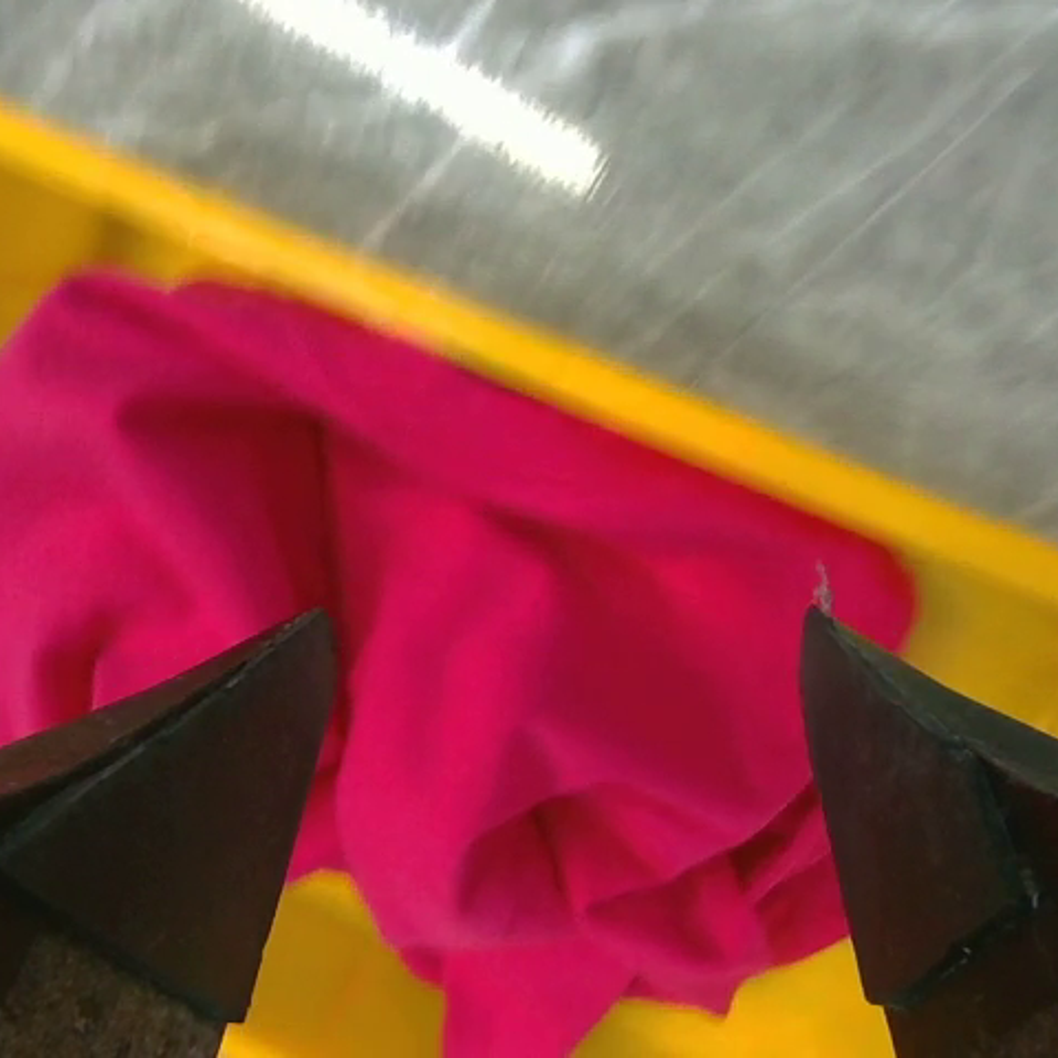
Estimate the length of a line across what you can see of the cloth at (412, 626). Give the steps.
Real span ≈ 13.5 cm
Edges: (308, 869), (513, 393)
Span in pixels = √((513 - 308)² + (869 - 393)²) = 518 px
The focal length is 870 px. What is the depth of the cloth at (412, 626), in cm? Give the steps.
Distance = focal length · real span / span in pixels = 870 · 13.5 / 518 = 22.7 cm
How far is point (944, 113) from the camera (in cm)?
23.2
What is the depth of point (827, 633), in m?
0.13
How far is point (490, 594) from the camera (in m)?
0.22
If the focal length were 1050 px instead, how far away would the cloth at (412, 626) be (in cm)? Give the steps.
Distance = focal length · real span / span in pixels = 1050 · 13.5 / 518 = 27.4 cm
